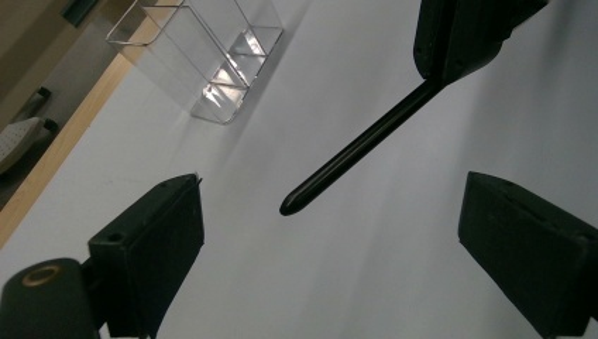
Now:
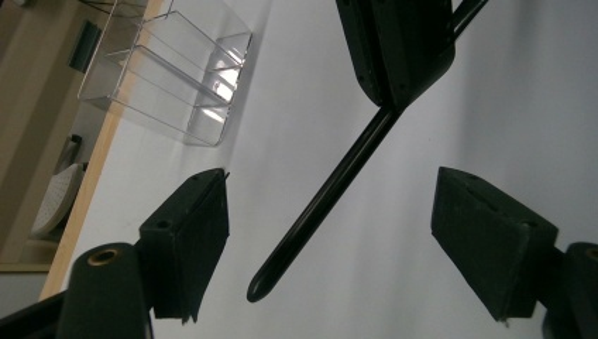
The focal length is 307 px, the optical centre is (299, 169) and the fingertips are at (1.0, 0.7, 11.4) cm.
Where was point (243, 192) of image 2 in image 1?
[245, 174]
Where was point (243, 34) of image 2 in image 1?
[274, 28]
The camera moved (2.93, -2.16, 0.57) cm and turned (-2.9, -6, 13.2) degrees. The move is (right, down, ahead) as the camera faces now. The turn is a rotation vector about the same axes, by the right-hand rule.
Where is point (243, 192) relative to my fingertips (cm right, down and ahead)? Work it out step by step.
Same point in image 1: (245, 174)
Lens distortion: small
Without the rotation = (245, 174) rotated by (2.9, 6, -13.2) degrees = (278, 167)
Shift in x = 278 - 243 = 35 px
Pixels from centre = 278 - 299 = -21 px
Depth = (focal length * move right - pixels from centre * move ahead) / shift = (307 * 2.93 - (-21) * 0.57) / 35 = (899.51 - (-11.97)) / 35 = 911.48 / 35 = 26.0 cm
Right of the camera = (x - centre x) * depth / focal length = (243 - 299) * 26.0 / 307 = -4.7 cm
Down from the camera = (y - centre y) * depth / focal length = (192 - 169) * 26.0 / 307 = 1.9 cm
From the fingertips = (right, down, depth) - fingertips = (-4.7, 1.9, 26.0) - (1.0, 0.7, 11.4) = (-5.7, 1.2, 14.6) cm
Between the fingers? no
